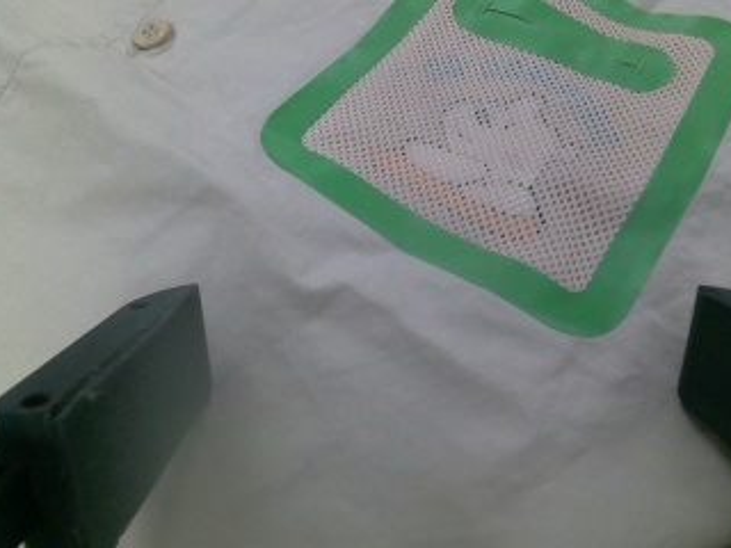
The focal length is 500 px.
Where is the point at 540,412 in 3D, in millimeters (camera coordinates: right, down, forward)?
(31, 25, 86)

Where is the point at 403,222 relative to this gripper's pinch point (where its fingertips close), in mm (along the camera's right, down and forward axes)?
(-8, -17, -5)

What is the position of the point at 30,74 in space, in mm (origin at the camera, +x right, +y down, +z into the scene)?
(-81, -49, 126)

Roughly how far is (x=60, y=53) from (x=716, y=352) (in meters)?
0.156

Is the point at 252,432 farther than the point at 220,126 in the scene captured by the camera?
No

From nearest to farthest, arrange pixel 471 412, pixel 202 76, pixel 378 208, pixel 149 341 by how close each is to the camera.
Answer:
1. pixel 149 341
2. pixel 471 412
3. pixel 378 208
4. pixel 202 76

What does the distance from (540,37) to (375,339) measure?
0.304 feet

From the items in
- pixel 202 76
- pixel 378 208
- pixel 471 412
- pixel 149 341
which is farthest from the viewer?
pixel 202 76

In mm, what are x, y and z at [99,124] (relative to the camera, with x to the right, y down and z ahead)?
(-61, -34, 118)

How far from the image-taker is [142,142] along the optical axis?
114 millimetres

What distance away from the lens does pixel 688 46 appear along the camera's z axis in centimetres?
12.1

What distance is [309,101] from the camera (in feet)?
0.407

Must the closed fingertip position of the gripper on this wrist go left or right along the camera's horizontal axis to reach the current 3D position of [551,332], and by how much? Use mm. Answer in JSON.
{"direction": "right", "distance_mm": 19}

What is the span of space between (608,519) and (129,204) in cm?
11.1

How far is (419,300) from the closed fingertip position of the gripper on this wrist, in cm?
1.5

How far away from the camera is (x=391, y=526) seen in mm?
80

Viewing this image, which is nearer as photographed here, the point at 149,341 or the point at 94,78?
the point at 149,341

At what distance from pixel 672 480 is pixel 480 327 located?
0.041m

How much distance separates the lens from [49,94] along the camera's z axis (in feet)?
0.404

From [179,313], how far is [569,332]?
0.069 m

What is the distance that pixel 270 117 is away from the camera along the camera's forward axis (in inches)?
4.80

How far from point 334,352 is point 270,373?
1.2 centimetres

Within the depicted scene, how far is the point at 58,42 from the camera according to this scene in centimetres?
13.5

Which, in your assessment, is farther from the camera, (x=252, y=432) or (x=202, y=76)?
(x=202, y=76)

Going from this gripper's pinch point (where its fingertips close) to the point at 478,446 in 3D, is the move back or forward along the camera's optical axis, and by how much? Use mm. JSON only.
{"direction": "back", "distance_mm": 27}

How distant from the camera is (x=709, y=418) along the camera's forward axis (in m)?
0.076

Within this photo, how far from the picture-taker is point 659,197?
0.103 m
